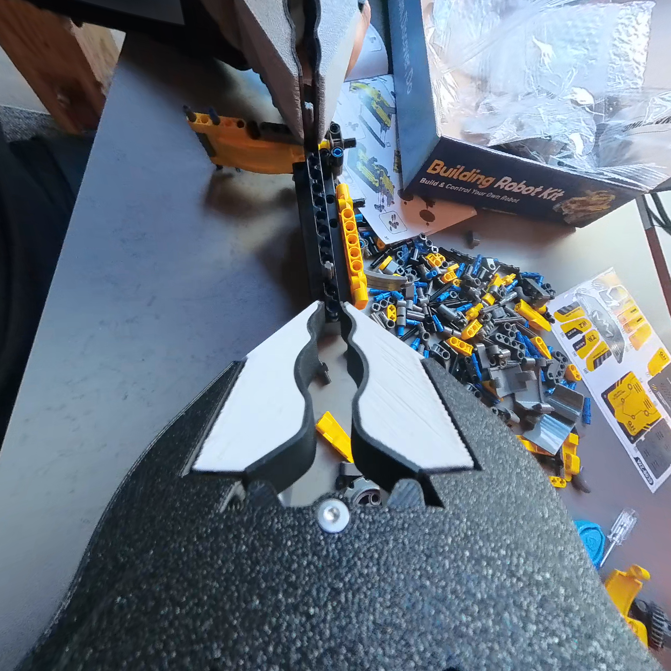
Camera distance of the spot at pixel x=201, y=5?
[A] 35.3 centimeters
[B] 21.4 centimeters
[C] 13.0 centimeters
B
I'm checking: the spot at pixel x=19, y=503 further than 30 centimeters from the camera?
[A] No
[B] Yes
A
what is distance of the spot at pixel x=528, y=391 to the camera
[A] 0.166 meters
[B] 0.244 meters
B
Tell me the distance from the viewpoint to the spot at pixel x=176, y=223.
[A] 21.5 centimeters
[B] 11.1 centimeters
A
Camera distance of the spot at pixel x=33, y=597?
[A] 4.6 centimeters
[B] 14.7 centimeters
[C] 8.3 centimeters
B
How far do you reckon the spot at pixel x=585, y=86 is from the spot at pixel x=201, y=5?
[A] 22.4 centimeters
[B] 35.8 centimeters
B
